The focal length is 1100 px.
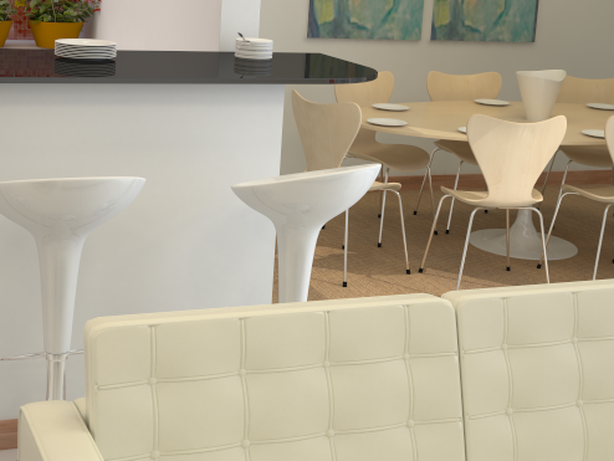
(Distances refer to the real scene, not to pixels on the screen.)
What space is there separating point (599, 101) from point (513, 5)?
0.96m

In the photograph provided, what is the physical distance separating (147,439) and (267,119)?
67.3 inches

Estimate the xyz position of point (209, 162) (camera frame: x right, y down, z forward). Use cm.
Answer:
(-32, -22, 358)

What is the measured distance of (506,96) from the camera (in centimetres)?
770

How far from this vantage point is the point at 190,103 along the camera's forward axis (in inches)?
138

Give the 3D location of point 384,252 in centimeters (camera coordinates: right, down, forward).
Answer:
(42, 12, 605)

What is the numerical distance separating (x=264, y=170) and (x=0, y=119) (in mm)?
889

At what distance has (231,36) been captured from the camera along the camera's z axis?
415cm

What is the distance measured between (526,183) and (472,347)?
120 inches

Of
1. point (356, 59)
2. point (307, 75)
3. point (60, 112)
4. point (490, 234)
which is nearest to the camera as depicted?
point (60, 112)

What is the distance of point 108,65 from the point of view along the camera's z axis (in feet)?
11.6

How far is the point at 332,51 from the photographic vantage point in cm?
707

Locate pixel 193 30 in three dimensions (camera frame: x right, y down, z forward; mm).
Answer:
(-463, -814, 4418)

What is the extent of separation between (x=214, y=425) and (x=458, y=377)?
54 centimetres

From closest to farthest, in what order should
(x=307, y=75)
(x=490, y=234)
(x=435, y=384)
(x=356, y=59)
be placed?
1. (x=435, y=384)
2. (x=307, y=75)
3. (x=490, y=234)
4. (x=356, y=59)

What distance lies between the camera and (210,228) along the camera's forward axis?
3.64 meters

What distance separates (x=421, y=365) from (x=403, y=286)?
3172 millimetres

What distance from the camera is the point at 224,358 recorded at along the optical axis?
216 centimetres

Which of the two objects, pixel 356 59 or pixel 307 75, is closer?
pixel 307 75

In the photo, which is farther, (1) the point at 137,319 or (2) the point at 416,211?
(2) the point at 416,211

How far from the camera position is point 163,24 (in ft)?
15.7

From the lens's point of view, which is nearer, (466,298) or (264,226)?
(466,298)

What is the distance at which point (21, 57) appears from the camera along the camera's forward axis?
11.8 feet
